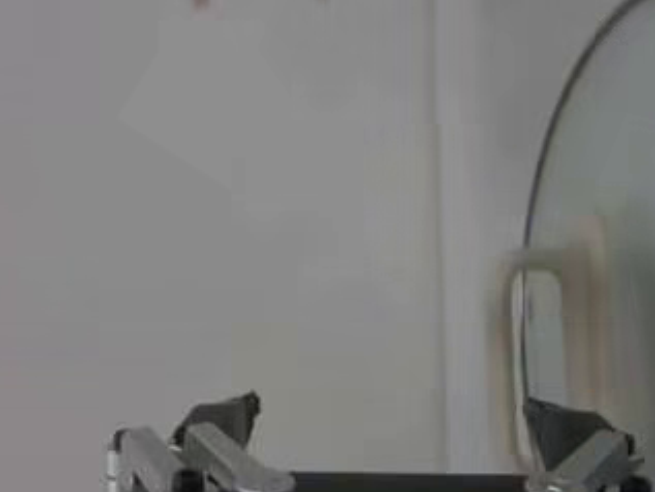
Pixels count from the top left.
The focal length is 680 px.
- Of the point at (395,325) and the point at (494,447), which sits deeper in the scene?
- The point at (395,325).
- How far does the camera sit from the point at (277,207) (cm)?
- Roughly 63.4 centimetres.
- From this vantage point, how far off is the point at (589,75) (cm)?
- Roughly 32.0 centimetres.
- How much depth separates the point at (641,13) from the point at (517,135) (cm)?
- Roughly 15.2 centimetres.
- Guess how far the point at (350,453) is from the lens. (in cm)
- Roughly 62.3 centimetres.
- Calculate the distance from the point at (395,325) to the point at (277,207). (in cm)
- Roughly 15.5 centimetres.
- Judging from the image, how far is the point at (494,447) from the point at (589,75) (cm)?
- Roughly 28.2 centimetres.
